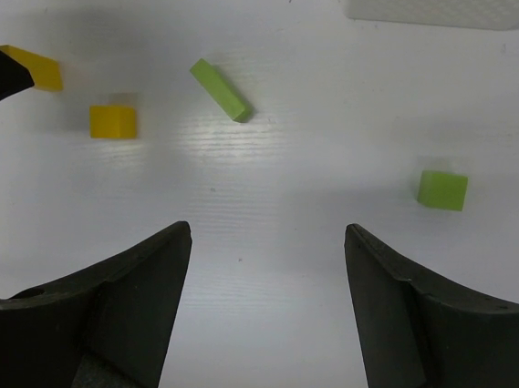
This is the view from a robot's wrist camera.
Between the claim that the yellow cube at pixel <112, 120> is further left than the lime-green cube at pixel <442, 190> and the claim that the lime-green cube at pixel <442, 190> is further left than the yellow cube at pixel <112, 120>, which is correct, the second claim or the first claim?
the first claim
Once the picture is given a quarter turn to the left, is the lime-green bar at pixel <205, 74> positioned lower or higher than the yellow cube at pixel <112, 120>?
higher
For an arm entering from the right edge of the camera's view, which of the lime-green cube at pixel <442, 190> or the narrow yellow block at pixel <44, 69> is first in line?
the lime-green cube
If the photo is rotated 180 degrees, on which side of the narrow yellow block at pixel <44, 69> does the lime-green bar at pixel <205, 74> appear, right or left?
left
